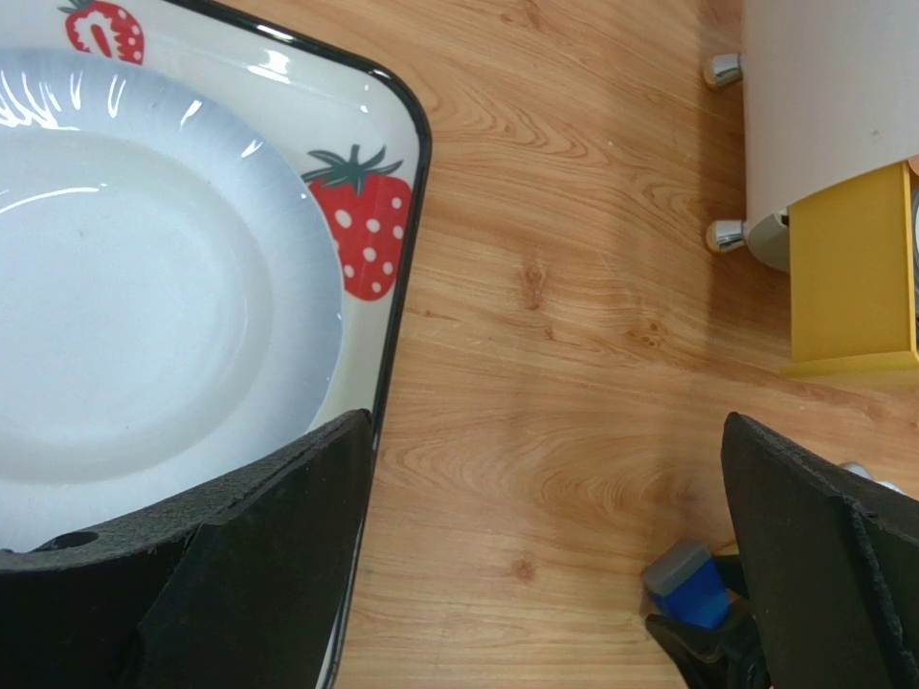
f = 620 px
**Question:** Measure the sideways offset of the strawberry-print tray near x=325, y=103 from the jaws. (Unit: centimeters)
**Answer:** Left by 12.3 cm.

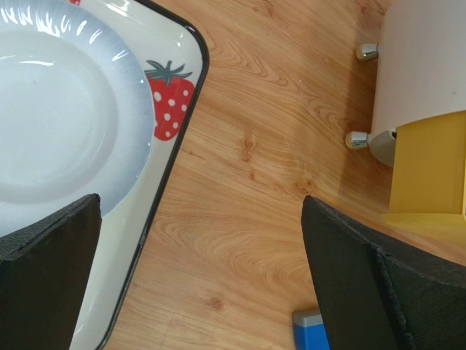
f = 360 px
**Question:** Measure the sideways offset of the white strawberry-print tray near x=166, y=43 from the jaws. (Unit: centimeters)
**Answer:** Left by 4.0 cm.

